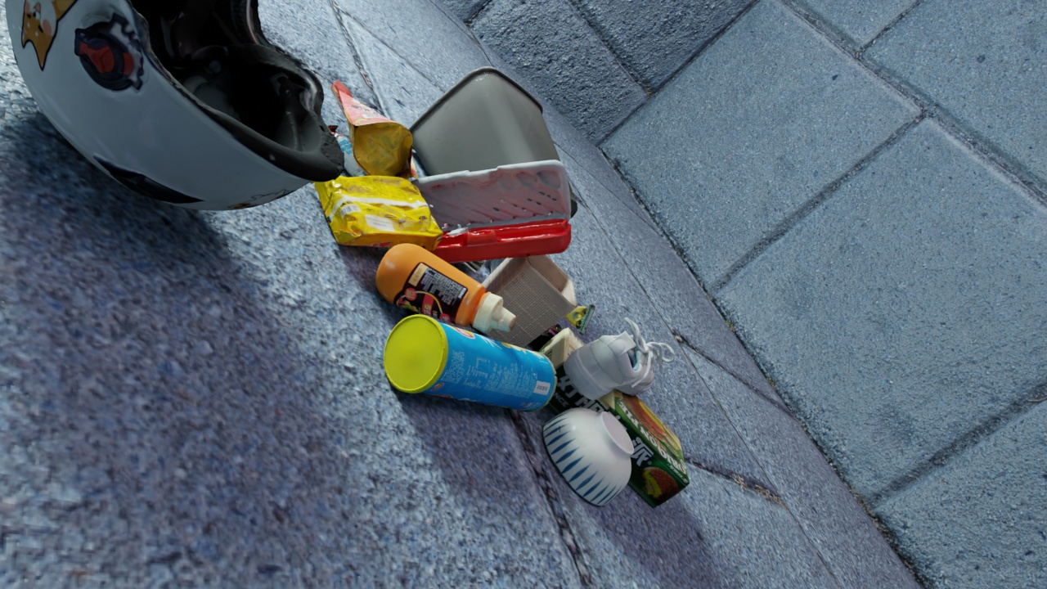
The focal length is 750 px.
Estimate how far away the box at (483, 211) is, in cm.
88.8
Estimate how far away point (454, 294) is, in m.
0.742
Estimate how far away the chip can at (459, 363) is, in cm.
75.9
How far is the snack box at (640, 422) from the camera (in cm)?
99.2
